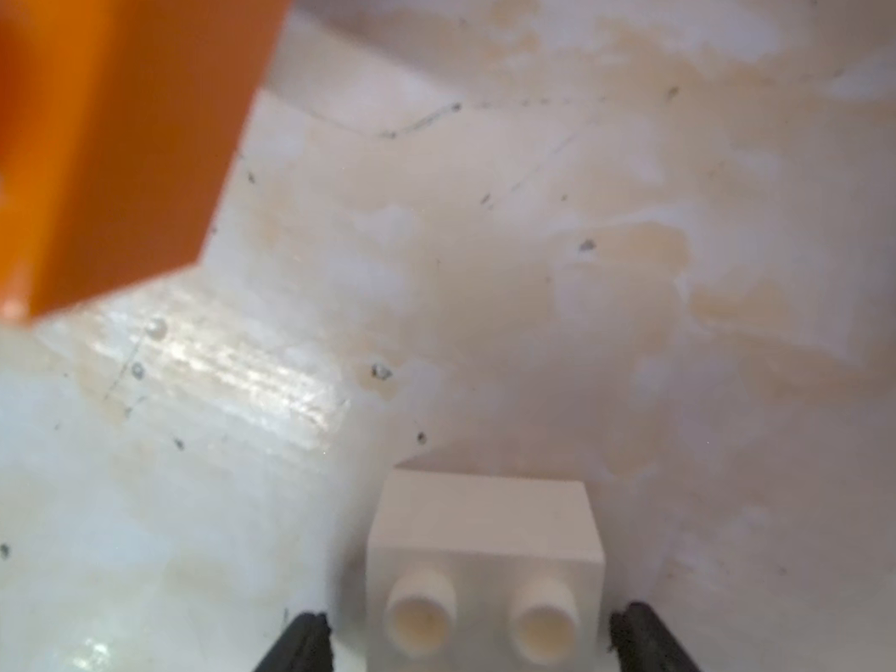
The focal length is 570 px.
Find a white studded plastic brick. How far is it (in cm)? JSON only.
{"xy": [484, 551], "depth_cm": 7.7}
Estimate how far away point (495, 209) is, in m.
0.086
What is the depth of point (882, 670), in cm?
10.1
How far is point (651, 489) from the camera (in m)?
0.095
